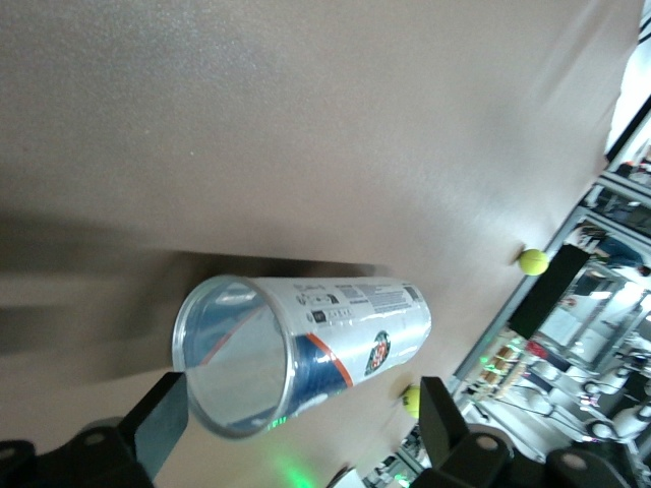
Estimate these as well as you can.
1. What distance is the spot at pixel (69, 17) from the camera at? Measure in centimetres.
10.7 cm
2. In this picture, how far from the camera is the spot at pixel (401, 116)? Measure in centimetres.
25.3 cm
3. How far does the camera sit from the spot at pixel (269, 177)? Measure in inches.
7.7 in
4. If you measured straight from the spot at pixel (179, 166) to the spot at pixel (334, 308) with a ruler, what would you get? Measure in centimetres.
10.7 cm
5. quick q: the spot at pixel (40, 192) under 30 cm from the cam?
yes
